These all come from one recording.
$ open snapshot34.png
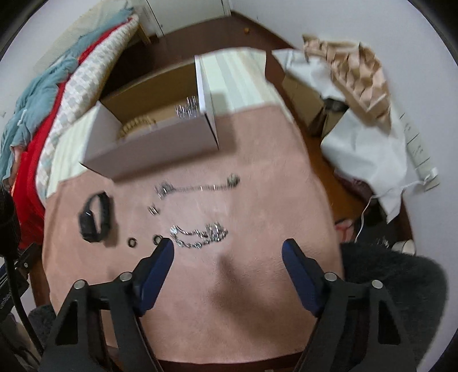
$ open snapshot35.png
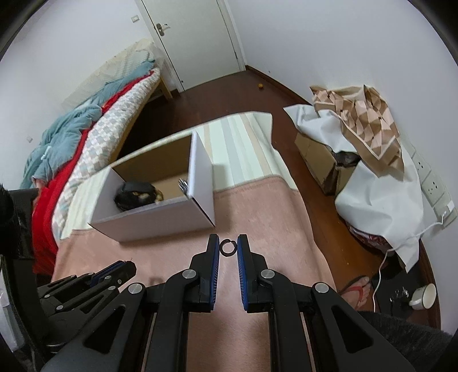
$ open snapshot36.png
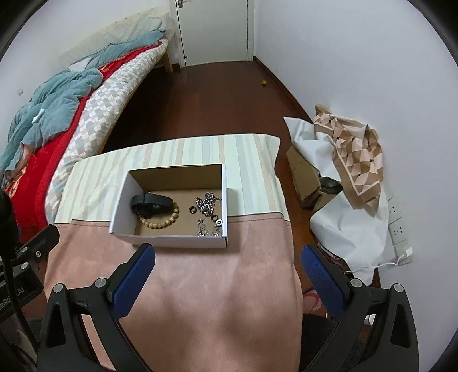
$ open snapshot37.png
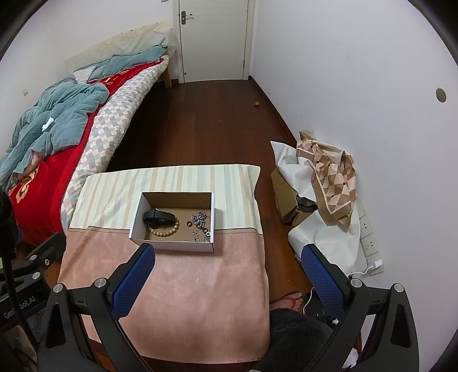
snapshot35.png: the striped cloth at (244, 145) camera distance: 30.3 cm
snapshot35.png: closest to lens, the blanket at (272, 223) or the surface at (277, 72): the blanket at (272, 223)
